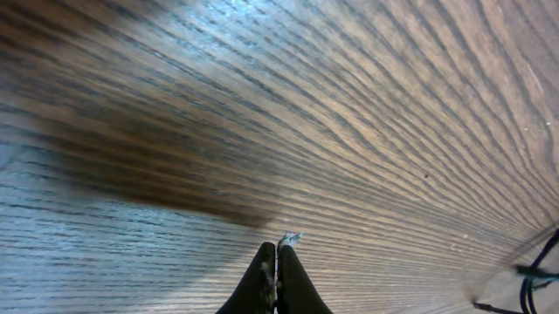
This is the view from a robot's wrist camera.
Find the distance between point (348, 131) and the camera.
a: 14.1 cm
b: 21.0 cm
c: 9.5 cm
d: 31.2 cm
=> c
Find the distance between point (232, 164) and the camera.
a: 8.3 cm
b: 4.2 cm
c: 2.1 cm
=> a
Find the distance between point (132, 240) and the camera.
a: 8.3 cm
b: 17.3 cm
=> a
Find the distance between point (541, 101) and the camera.
a: 3.2 cm
b: 28.4 cm
c: 13.7 cm
d: 6.6 cm
=> c
